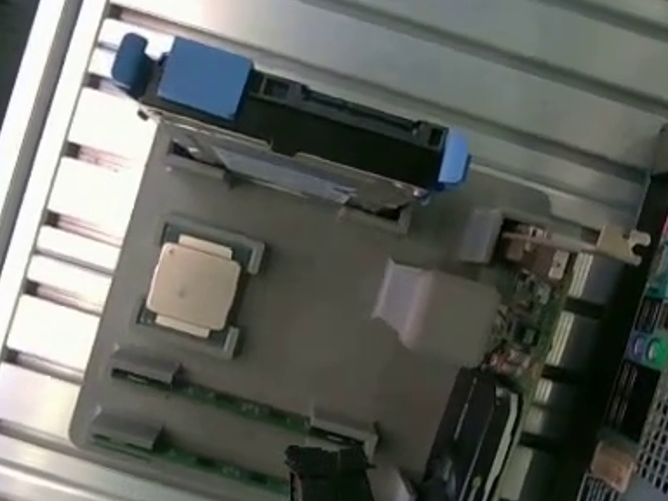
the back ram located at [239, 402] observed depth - 36 centimeters.
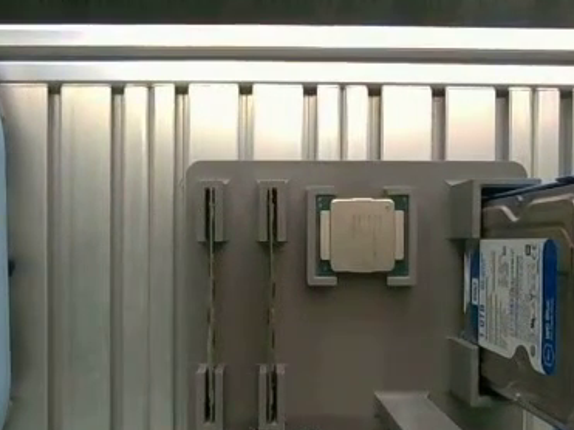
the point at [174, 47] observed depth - 38 centimeters.
